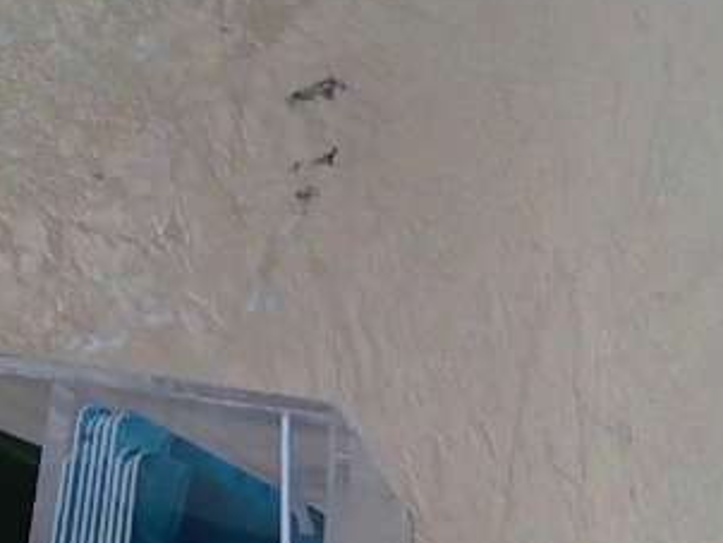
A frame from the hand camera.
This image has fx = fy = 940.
Which of the spot at pixel (547, 32) and the spot at pixel (458, 383) is at the greater distance from the camera?
=> spot at pixel (547, 32)
what is distance of the spot at pixel (118, 367) to the camera
Give it in inches.
=> 6.3
i need the depth for the spot at pixel (240, 106)
Give it in inches.
=> 7.5
Where along the depth axis is the spot at pixel (487, 281), counting from the camera in inches?
=> 7.1
What depth does the camera see the spot at pixel (302, 58) at in inches?
=> 7.8
how far away is the spot at pixel (697, 417) from the camera in this shot
Give it in inches.
=> 6.8
